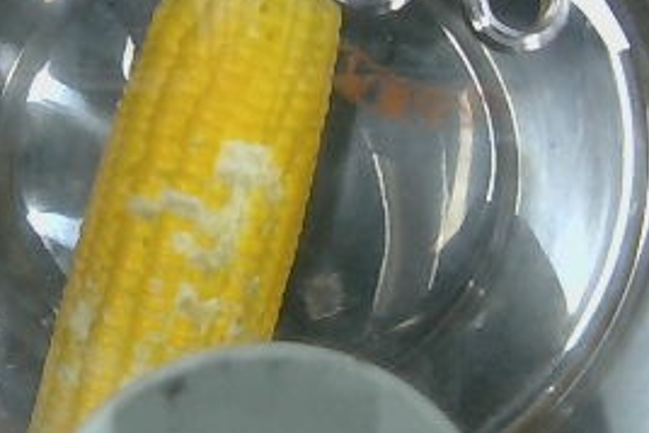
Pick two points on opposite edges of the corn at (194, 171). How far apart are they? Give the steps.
True span ≈ 4.5 cm
Endpoints: (107, 147), (305, 202)
Apparent span = sqrt((305 - 107)^2 + (202 - 147)^2) = 205 px
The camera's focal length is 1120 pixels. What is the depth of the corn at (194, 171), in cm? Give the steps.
Depth = focal length * true span / apparent span = 1120 * 4.5 / 205 = 24.6 cm
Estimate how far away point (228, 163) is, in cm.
23.3
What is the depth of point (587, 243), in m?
0.251
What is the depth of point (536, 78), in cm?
26.7
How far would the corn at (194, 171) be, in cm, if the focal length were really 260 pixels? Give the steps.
Depth = focal length * true span / apparent span = 260 * 4.5 / 205 = 5.7 cm
